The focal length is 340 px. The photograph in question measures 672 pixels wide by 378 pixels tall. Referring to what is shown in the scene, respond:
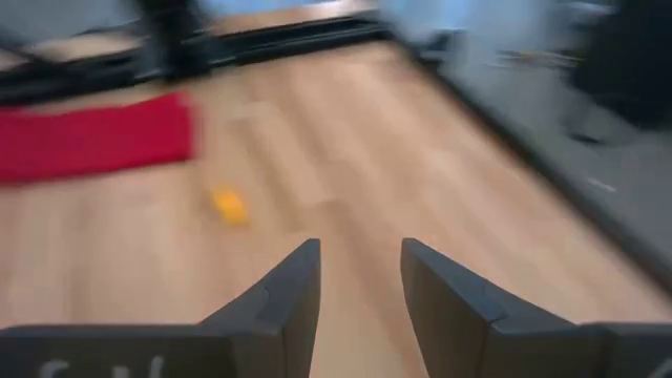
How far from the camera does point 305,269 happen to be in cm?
8.1

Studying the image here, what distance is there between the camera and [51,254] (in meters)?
0.33

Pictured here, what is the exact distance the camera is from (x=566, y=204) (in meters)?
0.41

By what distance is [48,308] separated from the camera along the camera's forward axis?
0.30m

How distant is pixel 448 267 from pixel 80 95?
1.901ft

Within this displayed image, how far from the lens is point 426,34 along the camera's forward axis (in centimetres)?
58.4

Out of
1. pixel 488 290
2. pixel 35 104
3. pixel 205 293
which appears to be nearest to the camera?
pixel 488 290

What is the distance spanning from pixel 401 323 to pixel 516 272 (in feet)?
0.46

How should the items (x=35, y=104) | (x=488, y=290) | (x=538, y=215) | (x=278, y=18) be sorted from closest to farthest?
1. (x=488, y=290)
2. (x=538, y=215)
3. (x=35, y=104)
4. (x=278, y=18)

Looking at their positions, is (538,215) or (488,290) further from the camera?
(538,215)

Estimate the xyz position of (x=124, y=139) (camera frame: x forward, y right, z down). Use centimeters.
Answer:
(41.9, -26.0, -6.5)

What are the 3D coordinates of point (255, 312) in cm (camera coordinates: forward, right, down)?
(6.0, -1.4, 2.2)

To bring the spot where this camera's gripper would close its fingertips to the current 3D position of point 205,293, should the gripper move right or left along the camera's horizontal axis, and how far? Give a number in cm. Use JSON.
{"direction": "left", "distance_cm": 13.0}

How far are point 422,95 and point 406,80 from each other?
4.3 centimetres

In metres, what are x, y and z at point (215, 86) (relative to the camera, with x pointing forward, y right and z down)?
(0.516, -0.179, -0.159)

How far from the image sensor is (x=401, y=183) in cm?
41.7

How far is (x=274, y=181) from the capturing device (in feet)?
1.33

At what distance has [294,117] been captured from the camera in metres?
0.48

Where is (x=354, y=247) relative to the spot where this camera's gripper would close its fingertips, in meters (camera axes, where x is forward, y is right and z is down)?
(0.247, 0.011, 0.040)

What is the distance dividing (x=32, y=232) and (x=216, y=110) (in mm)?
252

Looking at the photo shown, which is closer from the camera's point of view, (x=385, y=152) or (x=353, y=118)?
(x=385, y=152)

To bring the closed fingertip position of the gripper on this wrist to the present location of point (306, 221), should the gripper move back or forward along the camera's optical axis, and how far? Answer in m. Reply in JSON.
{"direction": "forward", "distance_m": 0.264}

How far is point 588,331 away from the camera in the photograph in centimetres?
3.9

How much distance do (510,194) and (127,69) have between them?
558 millimetres

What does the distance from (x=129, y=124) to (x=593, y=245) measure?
1.891ft

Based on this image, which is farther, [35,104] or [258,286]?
[35,104]

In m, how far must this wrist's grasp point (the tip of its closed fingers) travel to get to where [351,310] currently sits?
0.22
